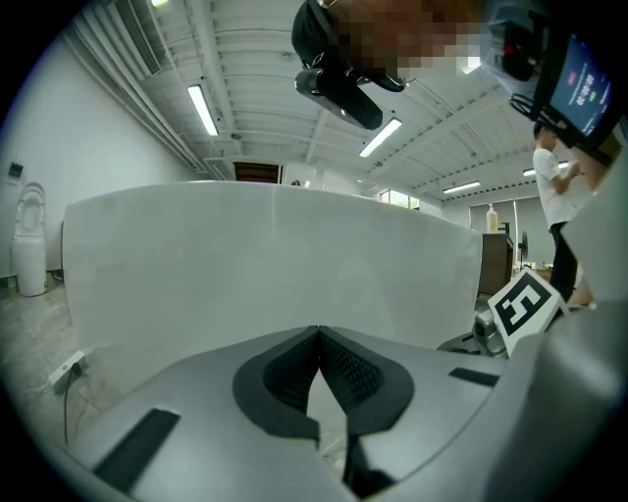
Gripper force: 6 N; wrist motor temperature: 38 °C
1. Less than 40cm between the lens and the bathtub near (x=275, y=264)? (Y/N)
Y
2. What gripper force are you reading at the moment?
My gripper force reading is 6 N.
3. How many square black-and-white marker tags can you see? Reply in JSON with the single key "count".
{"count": 1}
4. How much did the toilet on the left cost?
I can't tell its price.
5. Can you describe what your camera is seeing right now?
My gripper's dark jaws are in front of a large, glossy white, bathtub-like object in a room with a white beamed ceiling, with people nearby and a white toilet off to the left.
